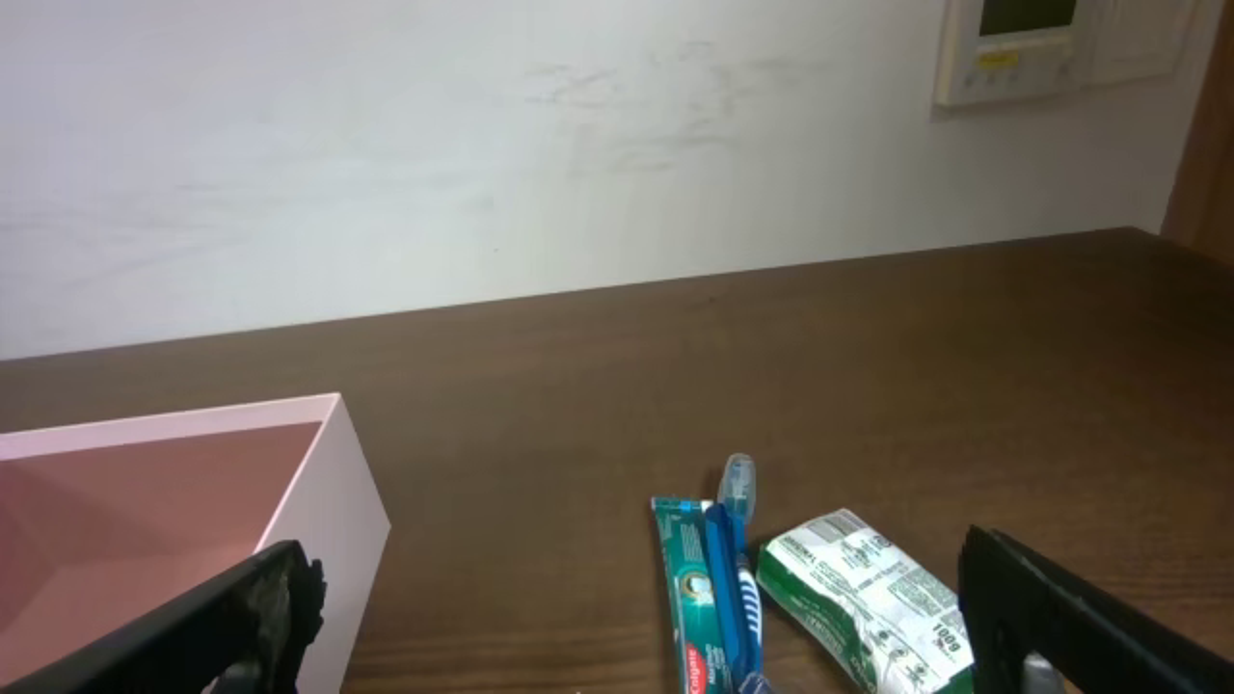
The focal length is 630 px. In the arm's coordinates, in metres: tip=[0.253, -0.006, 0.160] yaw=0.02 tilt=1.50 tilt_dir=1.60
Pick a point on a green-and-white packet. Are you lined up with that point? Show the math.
Green-and-white packet: at (876, 608)
Going straight down, the gripper lands: below the picture
Error right in the picture ≈ 0.090 m
Error up in the picture ≈ 0.099 m
Picture right, in the arm's axes = (cos(yaw), sin(yaw)) = (cos(0.02), sin(0.02)) = (1.000, 0.020)
Picture up, in the arm's axes = (-sin(yaw), cos(yaw)) = (-0.020, 1.000)
Move = error right · picture right + error up · picture up = 0.090 · (1.000, 0.020) + 0.099 · (-0.020, 1.000) = (0.088, 0.101) m
New position = tip + move = (0.253, -0.006) + (0.088, 0.101) = (0.341, 0.095) m
Distance to move = √(0.088² + 0.101²) = 0.134 m
Lined up (within 0.02 m)? 0.134 ≥ 0.02, so no
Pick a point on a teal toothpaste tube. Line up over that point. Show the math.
Teal toothpaste tube: at (679, 511)
Going straight down, the gripper lands: below the picture
Error right in the picture ≈ 0.019 m
Error up in the picture ≈ 0.181 m
Picture right, in the arm's axes = (cos(yaw), sin(yaw)) = (cos(0.02), sin(0.02)) = (1.000, 0.020)
Picture up, in the arm's axes = (-sin(yaw), cos(yaw)) = (-0.020, 1.000)
Move = error right · picture right + error up · picture up = 0.019 · (1.000, 0.020) + 0.181 · (-0.020, 1.000) = (0.015, 0.181) m
New position = tip + move = (0.253, -0.006) + (0.015, 0.181) = (0.268, 0.175) m
Distance to move = √(0.015² + 0.181²) = 0.182 m
Already lined up (within 0.02 m)? 0.182 ≥ 0.02, so no
